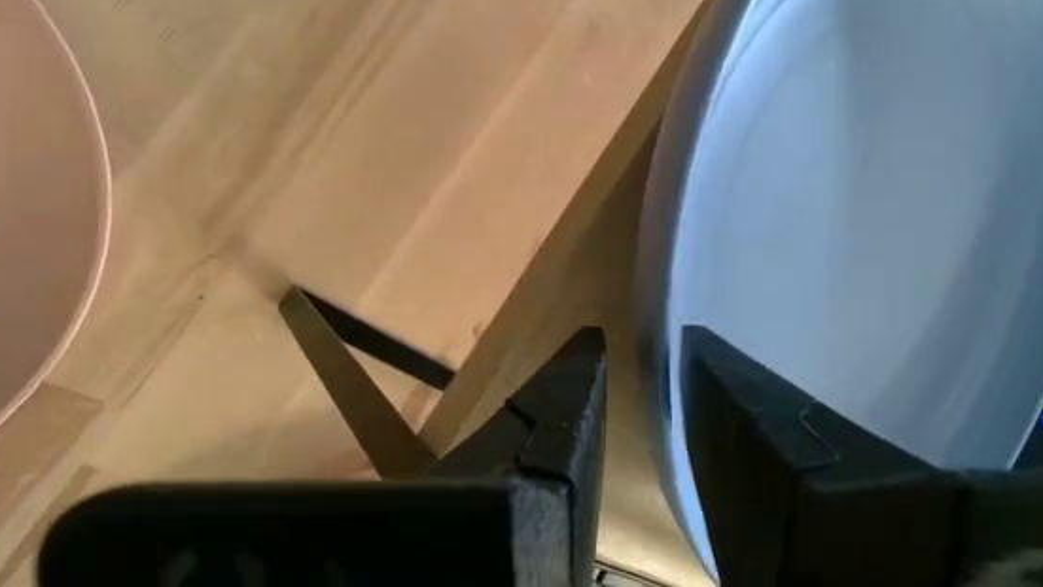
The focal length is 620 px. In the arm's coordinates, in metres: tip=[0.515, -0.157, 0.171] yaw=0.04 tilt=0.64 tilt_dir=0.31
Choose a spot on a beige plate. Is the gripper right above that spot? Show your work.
Beige plate: pixel (40, 144)
Spot straight below the gripper: (643, 349)
Gap right in the picture ≈ -0.096 m
Gap up in the picture ≈ 0.033 m
Picture right, in the arm's axes = (cos(yaw), sin(yaw)) = (cos(0.04), sin(0.04)) = (0.999, 0.040)
Picture up, in the arm's axes = (-sin(yaw), cos(yaw)) = (-0.040, 0.999)
Move = gap right × picture right + gap up × picture up = -0.096 × (0.999, 0.040) + 0.033 × (-0.040, 0.999) = (-0.097, 0.029) m
Target = tip + move = (0.515, -0.157) + (-0.097, 0.029) = (0.418, -0.128) m
Length of the move = √((-0.097)² + 0.029²) = 0.101 m
Lined up (within 0.02 m)? 0.101 ≥ 0.02, so no
